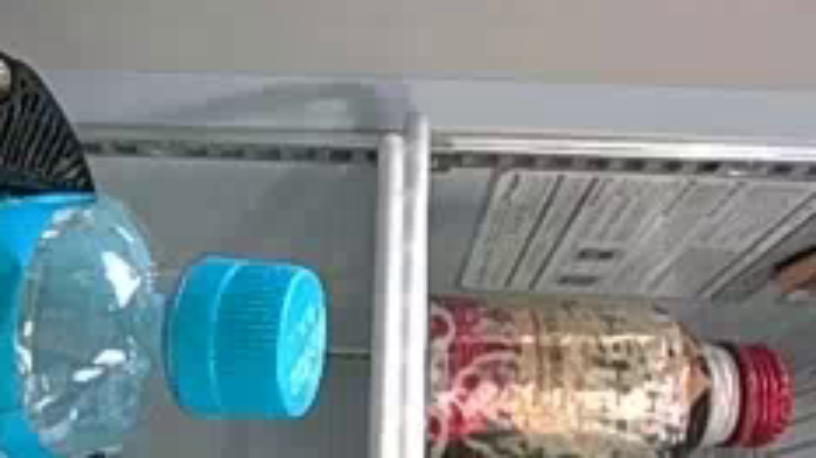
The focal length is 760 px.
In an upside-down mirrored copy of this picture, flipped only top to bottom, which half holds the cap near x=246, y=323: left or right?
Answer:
left
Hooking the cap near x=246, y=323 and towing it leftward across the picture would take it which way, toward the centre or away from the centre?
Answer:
away from the centre
